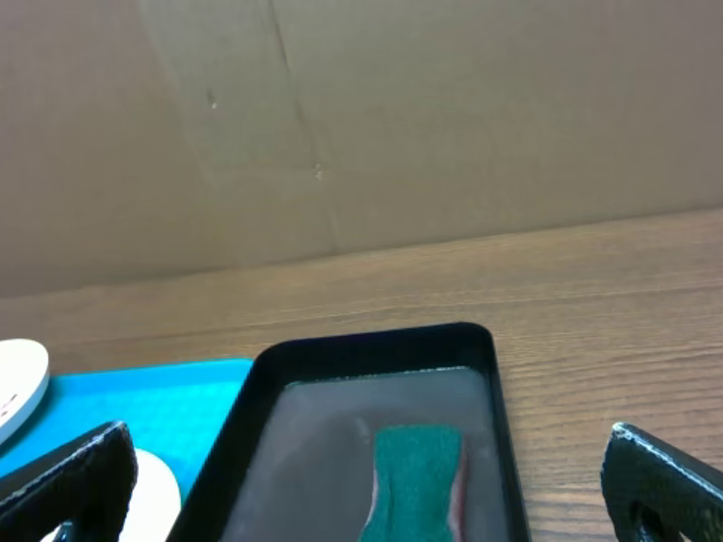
- What's the distance between the point at column 80, row 464 and the point at column 5, row 188? Measure in metres. Return JSON.
- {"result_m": 0.797}
- Estimate how far from the lens the point at column 86, row 181 is. Measure in metres. Return JSON.
- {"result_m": 0.670}
- How far is the point at column 86, row 181 located from the point at column 113, row 30? Measure in metres. Return JSON.
- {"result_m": 0.212}
- Estimate depth: the point at column 255, row 190. Measure in metres. Return JSON.
- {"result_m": 0.631}
- Work out which of the point at column 113, row 30 and the point at column 5, row 188 is closer to the camera. Return JSON.
- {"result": "point at column 113, row 30"}
- Pick the farther one: the point at column 329, row 205 or the point at column 80, row 464. Return JSON.
- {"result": "point at column 329, row 205"}
